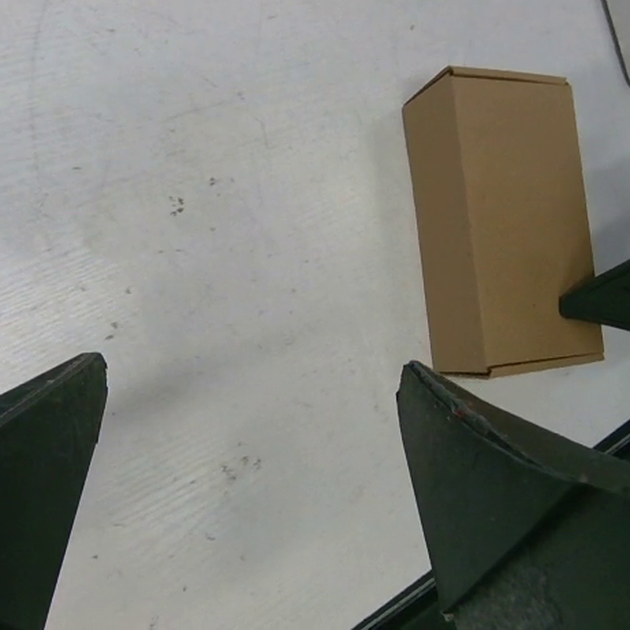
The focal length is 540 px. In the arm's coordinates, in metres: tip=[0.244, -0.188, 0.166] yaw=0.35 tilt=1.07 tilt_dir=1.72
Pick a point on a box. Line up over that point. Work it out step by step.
Box: at (494, 152)
Spot straight below the gripper: (167, 379)
Gap right in the picture ≈ 0.179 m
Gap up in the picture ≈ 0.135 m
Picture right, in the arm's axes = (cos(yaw), sin(yaw)) = (cos(0.35), sin(0.35)) = (0.939, 0.343)
Picture up, in the arm's axes = (-sin(yaw), cos(yaw)) = (-0.343, 0.939)
Move = gap right × picture right + gap up × picture up = 0.179 × (0.939, 0.343) + 0.135 × (-0.343, 0.939) = (0.122, 0.188) m
Target = tip + move = (0.244, -0.188) + (0.122, 0.188) = (0.366, 0.000) m
Distance to move = √(0.122² + 0.188²) = 0.224 m
Already lined up (within 0.02 m)? 0.224 ≥ 0.02, so no
